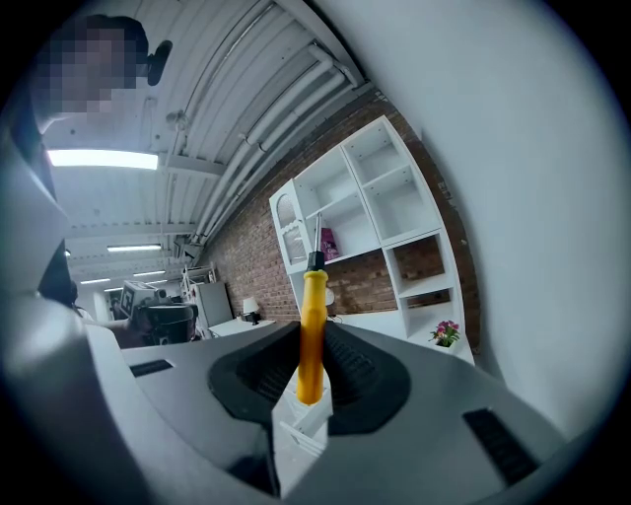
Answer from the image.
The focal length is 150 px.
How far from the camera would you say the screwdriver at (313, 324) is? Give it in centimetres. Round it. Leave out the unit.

10

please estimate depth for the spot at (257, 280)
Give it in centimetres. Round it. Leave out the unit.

203

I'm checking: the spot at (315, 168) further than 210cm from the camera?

nope

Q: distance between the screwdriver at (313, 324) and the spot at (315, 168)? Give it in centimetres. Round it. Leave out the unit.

107

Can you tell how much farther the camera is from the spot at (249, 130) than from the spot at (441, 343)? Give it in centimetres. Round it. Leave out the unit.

93

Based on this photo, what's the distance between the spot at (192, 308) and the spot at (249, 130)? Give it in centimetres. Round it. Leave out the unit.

197

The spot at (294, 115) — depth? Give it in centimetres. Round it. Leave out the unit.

103

